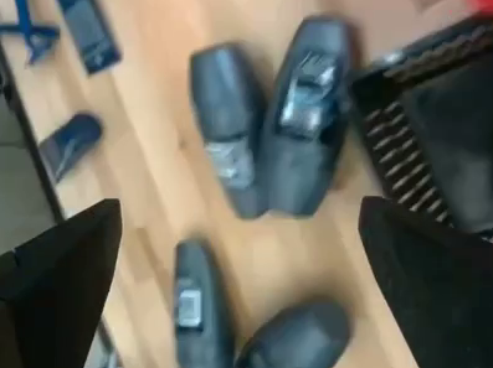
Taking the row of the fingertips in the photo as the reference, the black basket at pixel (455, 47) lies above it.
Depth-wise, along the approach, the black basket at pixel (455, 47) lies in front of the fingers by 73mm.
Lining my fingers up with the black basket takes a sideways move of 89mm to the right.
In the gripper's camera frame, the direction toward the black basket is up.
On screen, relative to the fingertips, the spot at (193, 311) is lower.
